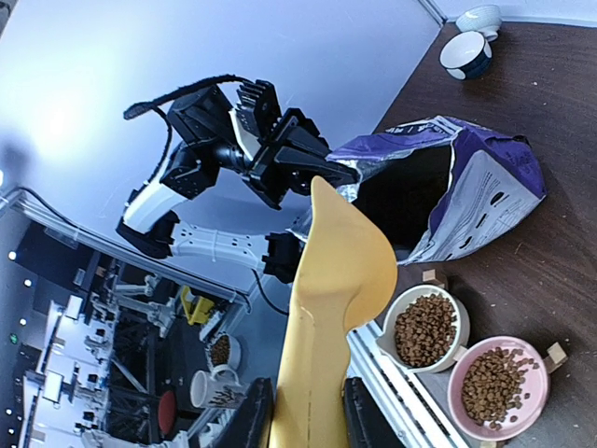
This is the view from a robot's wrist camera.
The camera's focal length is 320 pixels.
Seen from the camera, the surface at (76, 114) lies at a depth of 0.55 meters.
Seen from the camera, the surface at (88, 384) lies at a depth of 2.54 meters.
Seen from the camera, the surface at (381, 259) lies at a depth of 0.14 meters.
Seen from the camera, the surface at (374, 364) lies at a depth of 0.49 meters.
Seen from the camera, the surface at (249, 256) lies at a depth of 0.61 meters.
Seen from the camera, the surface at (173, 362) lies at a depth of 3.26 meters.
